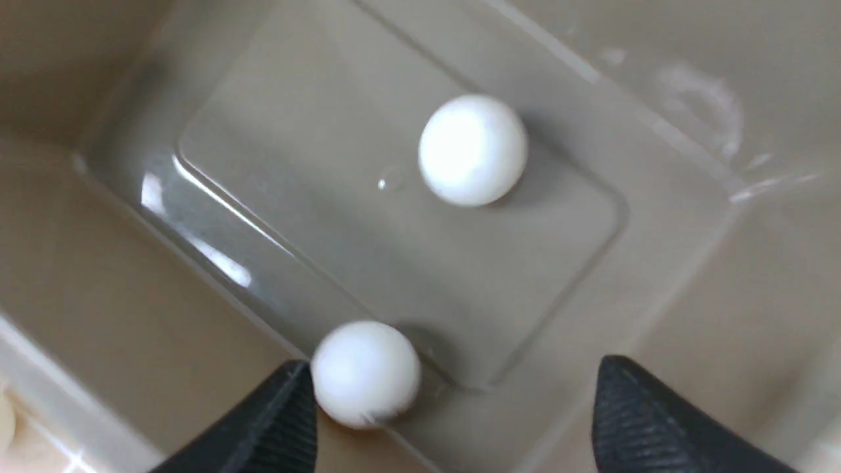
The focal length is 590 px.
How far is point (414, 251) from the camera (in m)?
0.248
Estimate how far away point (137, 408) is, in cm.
16.8
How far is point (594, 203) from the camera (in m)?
0.242
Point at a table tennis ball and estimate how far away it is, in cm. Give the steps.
Pixel: (474, 140)
Opposite edges: (473, 94), (473, 205)
Size in the image = 205 - 94 = 111 px
Actual size ≈ 4.0 cm
Distance from the camera = focal length × actual size / size in the image = 590 × 4.0 / 111 = 21.3 cm
